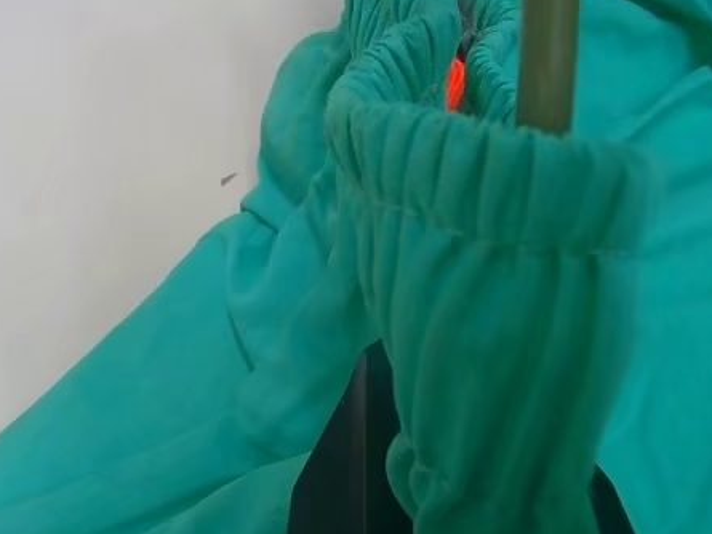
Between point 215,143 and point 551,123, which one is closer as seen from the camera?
point 551,123

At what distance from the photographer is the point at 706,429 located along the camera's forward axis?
0.123 m

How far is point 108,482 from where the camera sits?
5.53 inches

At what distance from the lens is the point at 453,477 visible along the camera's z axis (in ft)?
0.197

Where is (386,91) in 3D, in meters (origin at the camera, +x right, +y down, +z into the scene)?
(0.004, -0.022, 0.080)

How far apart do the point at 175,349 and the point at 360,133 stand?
10.9 cm

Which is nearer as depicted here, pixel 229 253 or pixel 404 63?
pixel 404 63

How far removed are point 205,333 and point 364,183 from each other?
0.342ft

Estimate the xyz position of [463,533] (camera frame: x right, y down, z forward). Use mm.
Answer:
(10, 25, 59)

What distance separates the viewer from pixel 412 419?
62mm

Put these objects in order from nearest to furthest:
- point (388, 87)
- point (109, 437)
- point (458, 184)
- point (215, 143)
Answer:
point (458, 184), point (388, 87), point (109, 437), point (215, 143)

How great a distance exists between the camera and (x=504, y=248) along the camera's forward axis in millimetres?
56

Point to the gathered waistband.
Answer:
[504, 179]

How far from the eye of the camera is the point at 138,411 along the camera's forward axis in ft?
0.490

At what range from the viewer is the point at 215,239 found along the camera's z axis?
18.4cm

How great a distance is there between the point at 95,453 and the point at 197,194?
0.278ft

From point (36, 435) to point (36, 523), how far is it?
0.070ft

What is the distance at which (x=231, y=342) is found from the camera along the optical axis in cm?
15.5
